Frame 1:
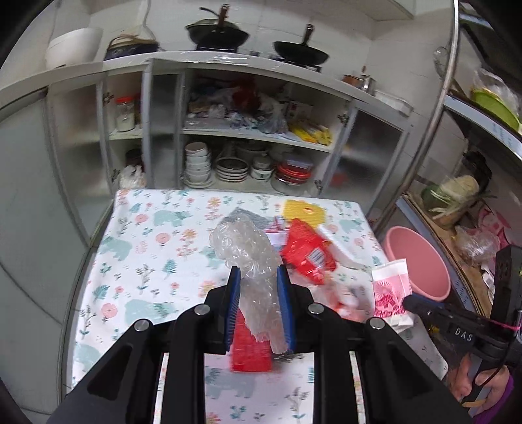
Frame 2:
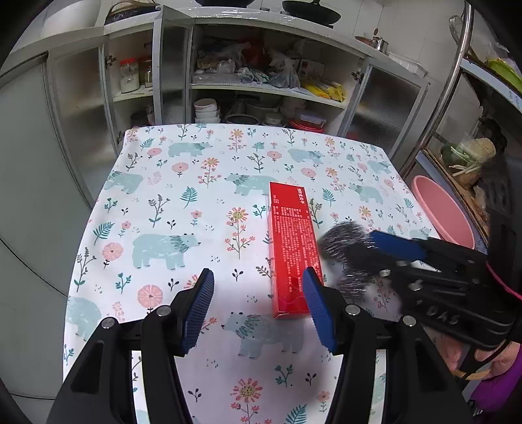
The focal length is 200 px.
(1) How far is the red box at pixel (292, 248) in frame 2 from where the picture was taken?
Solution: 16.5cm
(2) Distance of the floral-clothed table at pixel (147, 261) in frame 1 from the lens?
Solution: 24.2cm
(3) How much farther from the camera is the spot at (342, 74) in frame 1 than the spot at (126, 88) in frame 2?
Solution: 44.5cm
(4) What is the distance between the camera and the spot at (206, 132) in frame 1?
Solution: 84.2cm
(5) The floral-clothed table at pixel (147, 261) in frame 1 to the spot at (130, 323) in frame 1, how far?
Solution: 9.3cm
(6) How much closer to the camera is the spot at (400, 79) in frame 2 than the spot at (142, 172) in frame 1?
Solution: 46.9cm
